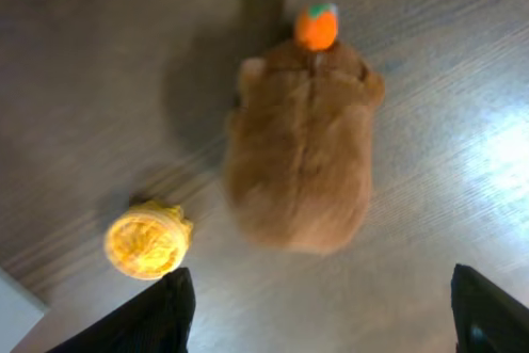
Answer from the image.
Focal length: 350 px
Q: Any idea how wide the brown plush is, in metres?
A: Approximately 0.070 m.
